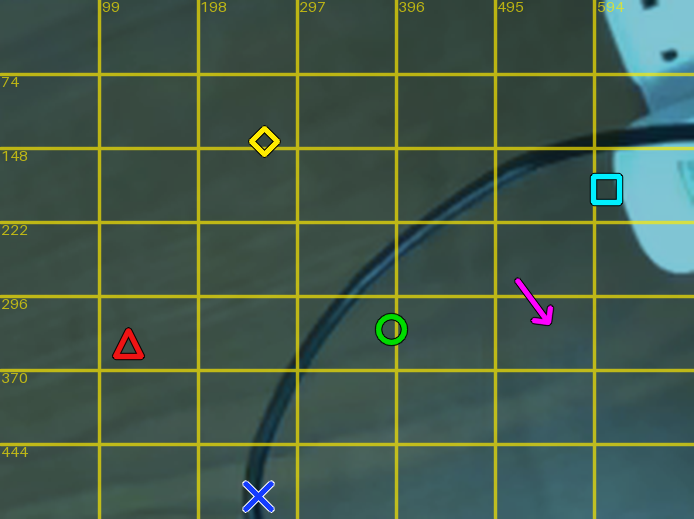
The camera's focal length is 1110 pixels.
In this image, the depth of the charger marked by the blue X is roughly 0.443m.
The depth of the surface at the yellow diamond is 0.441m.
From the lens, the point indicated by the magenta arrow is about 0.399m away.
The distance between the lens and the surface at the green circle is 0.423m.
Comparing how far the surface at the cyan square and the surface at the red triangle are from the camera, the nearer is the surface at the cyan square.
